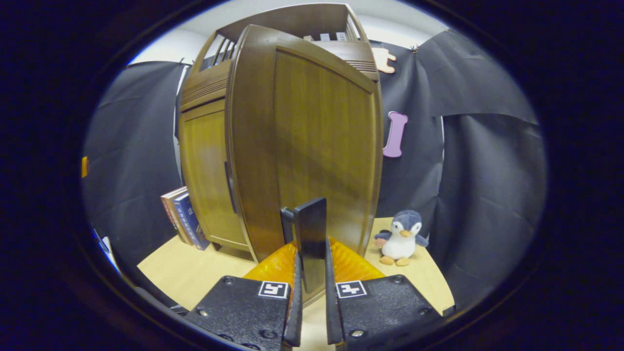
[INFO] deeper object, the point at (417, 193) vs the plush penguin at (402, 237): the point at (417, 193)
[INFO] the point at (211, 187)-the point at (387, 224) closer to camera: the point at (211, 187)
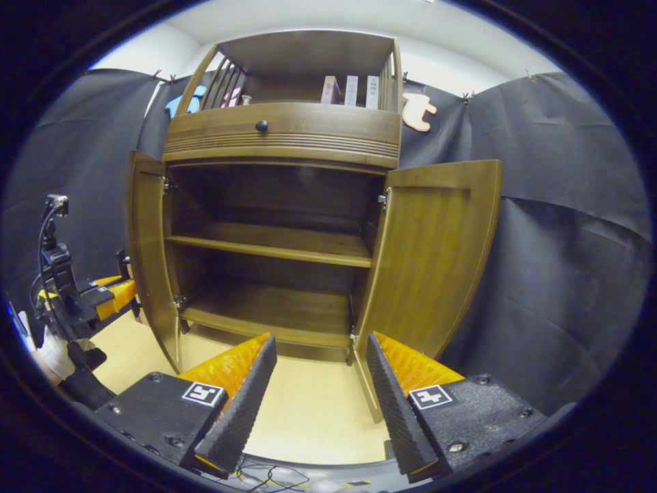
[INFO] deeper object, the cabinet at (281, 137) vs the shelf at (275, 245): the shelf
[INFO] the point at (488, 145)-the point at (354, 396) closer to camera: the point at (354, 396)
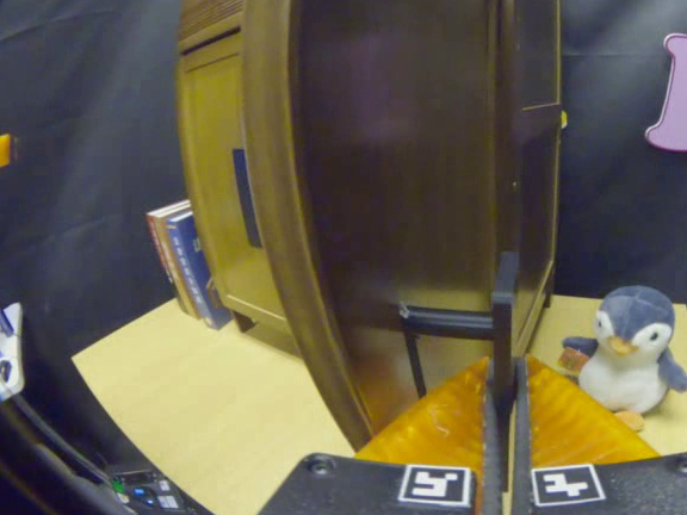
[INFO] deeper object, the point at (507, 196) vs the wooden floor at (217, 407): the wooden floor at (217, 407)
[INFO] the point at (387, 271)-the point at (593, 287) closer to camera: the point at (387, 271)
